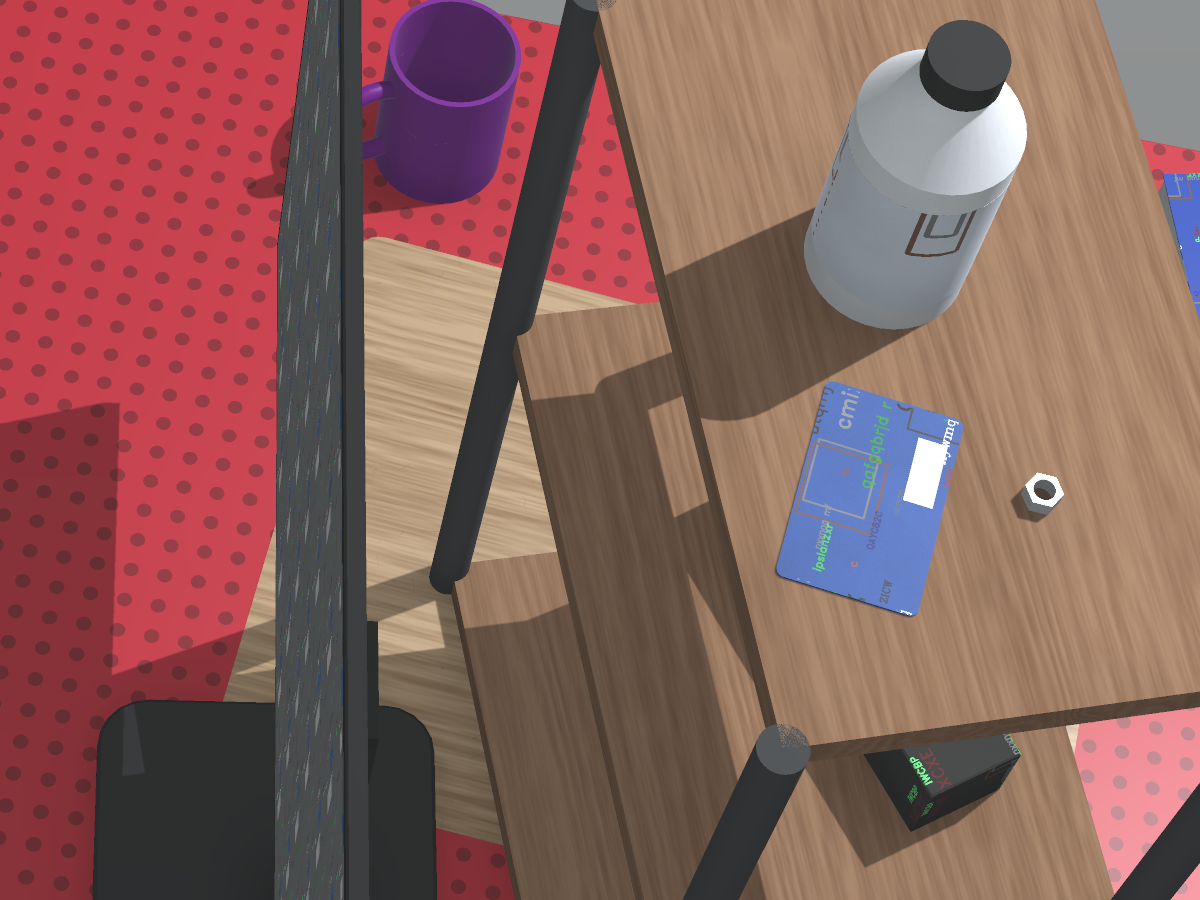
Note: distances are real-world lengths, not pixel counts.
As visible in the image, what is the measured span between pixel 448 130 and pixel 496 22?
0.067m

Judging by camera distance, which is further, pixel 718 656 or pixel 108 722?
pixel 108 722

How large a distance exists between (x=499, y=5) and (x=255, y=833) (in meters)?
0.798

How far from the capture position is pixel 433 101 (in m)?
1.864

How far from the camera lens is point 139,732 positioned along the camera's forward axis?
69.37 inches

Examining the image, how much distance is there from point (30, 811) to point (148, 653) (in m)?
0.105

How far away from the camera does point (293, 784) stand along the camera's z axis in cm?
148.9

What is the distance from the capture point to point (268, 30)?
6.520ft

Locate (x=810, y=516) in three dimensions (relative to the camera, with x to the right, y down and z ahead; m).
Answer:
(0.077, 0.024, 1.283)

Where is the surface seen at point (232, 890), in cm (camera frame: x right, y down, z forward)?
(-18.1, 21.7, 173.0)

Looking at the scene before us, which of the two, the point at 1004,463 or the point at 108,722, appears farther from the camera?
the point at 108,722

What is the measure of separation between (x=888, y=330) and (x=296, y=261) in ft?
1.208

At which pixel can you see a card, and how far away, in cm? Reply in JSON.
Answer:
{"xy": [870, 499], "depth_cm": 129.1}

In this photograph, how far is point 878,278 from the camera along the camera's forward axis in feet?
4.261

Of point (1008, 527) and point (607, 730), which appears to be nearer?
point (1008, 527)

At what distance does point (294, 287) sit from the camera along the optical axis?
1605 mm

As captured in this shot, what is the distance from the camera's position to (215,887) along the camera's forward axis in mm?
1729

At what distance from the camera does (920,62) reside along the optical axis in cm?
124.2

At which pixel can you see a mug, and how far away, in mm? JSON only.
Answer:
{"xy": [450, 69], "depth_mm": 1953}
